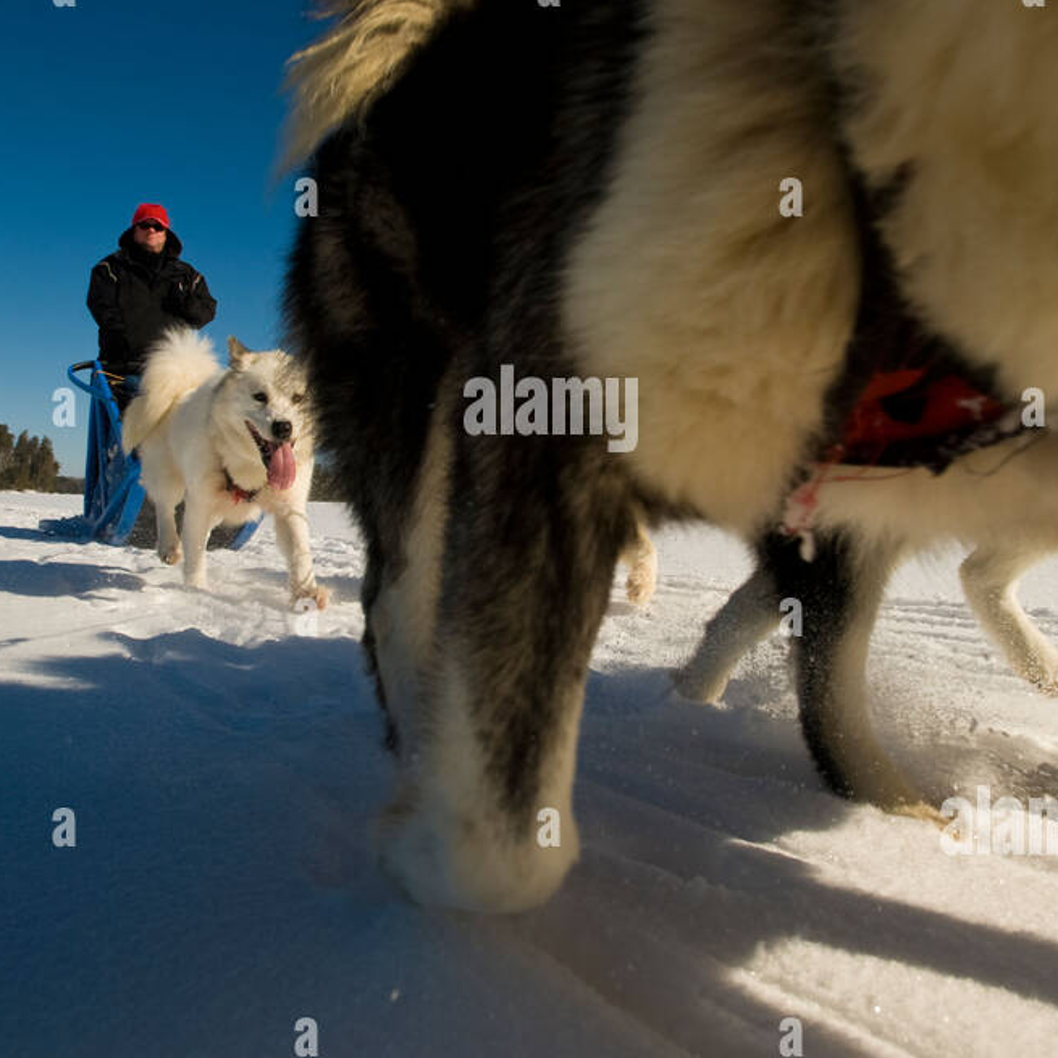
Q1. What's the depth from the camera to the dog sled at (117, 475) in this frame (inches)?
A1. 148.6 inches

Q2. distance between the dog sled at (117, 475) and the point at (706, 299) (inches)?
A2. 142.0 inches

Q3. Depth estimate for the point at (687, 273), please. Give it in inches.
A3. 21.8 inches

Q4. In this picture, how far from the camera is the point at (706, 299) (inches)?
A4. 21.7 inches

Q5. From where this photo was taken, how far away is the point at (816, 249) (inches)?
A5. 21.3 inches

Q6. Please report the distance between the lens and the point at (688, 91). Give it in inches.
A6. 21.9 inches

